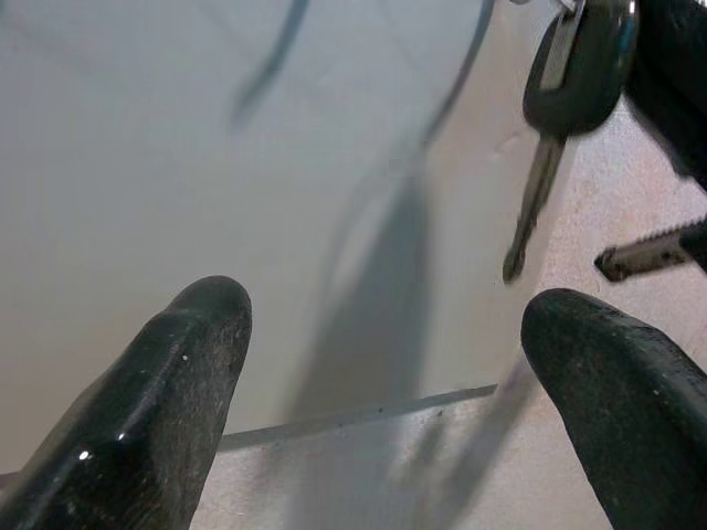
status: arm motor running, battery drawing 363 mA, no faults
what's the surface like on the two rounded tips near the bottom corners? scuffed, with a few shiny spots
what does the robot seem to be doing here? it looks like it's handling or moving some keys.
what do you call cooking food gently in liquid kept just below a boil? simmering
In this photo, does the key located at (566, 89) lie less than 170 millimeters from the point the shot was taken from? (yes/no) yes
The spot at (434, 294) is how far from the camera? 185 millimeters
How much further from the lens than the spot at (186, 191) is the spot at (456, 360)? 81 millimeters
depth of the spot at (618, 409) 71 millimeters
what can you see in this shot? keys, dark gripper fingers, a pale flat surface, shadows
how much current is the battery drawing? 363 mA
